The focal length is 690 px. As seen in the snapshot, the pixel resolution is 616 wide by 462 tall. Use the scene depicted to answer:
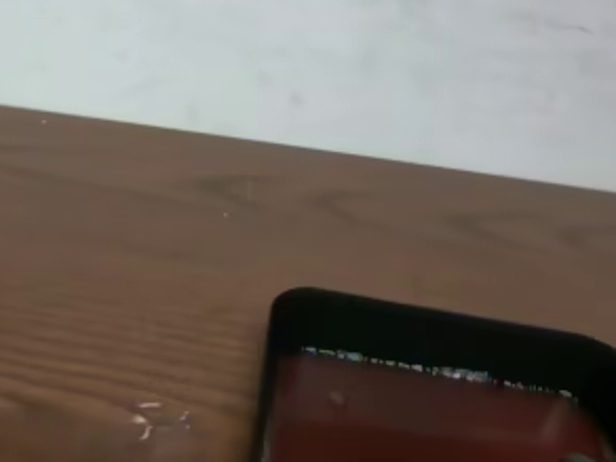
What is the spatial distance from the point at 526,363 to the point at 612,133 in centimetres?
34.3

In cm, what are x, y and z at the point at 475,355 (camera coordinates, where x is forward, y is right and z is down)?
(36.7, 8.8, 6.6)

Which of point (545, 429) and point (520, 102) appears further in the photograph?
point (520, 102)

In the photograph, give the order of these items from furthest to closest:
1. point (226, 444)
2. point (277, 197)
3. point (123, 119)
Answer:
point (123, 119) → point (277, 197) → point (226, 444)

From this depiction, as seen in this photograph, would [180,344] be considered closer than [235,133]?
Yes

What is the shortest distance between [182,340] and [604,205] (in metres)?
0.429

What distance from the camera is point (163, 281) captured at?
41.4 centimetres

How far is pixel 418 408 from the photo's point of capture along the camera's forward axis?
1.146 feet

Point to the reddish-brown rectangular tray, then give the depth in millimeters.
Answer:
(448, 458), 323 millimeters

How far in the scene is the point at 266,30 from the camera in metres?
0.569

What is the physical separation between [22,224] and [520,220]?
38.5 cm

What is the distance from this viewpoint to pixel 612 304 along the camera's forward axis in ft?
1.587

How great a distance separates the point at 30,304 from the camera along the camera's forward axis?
14.65 inches

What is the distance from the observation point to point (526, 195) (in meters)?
0.618

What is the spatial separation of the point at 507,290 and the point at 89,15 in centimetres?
39.1

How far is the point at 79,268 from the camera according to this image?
409 millimetres

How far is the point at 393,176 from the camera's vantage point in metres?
0.605

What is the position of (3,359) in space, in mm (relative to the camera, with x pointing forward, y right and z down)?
(333, -153, 65)
